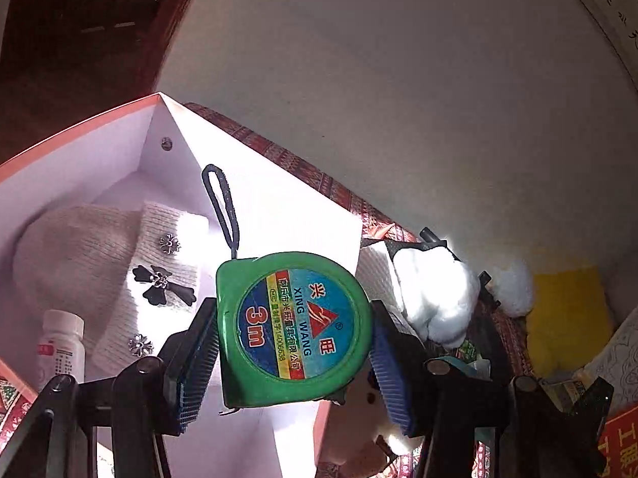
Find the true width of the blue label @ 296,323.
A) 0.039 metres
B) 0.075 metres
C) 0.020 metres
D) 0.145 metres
A
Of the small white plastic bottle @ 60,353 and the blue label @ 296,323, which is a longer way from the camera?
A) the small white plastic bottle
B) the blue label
A
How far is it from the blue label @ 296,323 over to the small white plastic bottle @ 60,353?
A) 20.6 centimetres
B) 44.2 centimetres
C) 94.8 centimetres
A
